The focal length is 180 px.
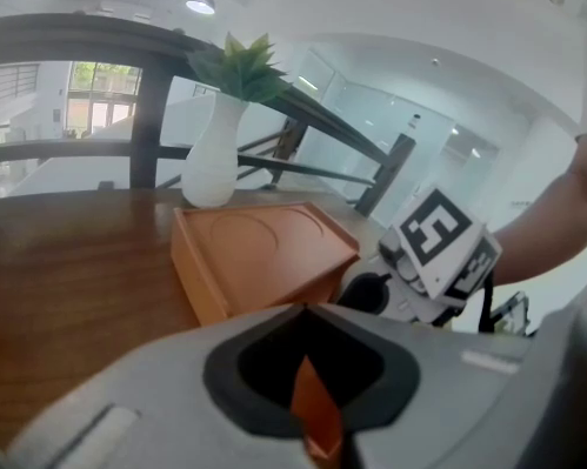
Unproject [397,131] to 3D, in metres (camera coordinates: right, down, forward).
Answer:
(2.035, -2.008, 2.835)

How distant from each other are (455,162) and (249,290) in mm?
4240

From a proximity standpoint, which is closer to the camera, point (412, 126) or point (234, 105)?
point (234, 105)

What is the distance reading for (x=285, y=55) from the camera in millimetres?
2187

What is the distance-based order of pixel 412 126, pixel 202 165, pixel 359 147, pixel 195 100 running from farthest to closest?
pixel 195 100
pixel 412 126
pixel 359 147
pixel 202 165

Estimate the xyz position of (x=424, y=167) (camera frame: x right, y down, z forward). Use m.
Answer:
(2.424, -1.209, 2.695)

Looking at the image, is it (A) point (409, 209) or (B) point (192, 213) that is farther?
(B) point (192, 213)

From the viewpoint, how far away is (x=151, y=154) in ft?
0.983

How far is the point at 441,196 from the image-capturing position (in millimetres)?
122

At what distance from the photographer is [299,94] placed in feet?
1.366

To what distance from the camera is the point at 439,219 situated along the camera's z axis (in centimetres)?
12.0

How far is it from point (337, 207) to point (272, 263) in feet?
1.663

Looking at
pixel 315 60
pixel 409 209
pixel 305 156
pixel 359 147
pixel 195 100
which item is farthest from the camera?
pixel 305 156

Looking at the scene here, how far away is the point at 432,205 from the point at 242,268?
0.188 metres

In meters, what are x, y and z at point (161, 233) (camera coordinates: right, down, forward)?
(-0.199, 0.001, 0.235)

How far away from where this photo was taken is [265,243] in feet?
0.723

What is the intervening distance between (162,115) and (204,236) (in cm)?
30.5

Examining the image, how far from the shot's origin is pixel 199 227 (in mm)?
187

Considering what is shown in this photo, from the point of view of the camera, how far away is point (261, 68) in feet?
0.652

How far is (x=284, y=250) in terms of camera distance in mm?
227

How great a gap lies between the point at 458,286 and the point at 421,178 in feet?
12.003

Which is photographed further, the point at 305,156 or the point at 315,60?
the point at 305,156

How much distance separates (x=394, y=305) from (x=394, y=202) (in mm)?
3667
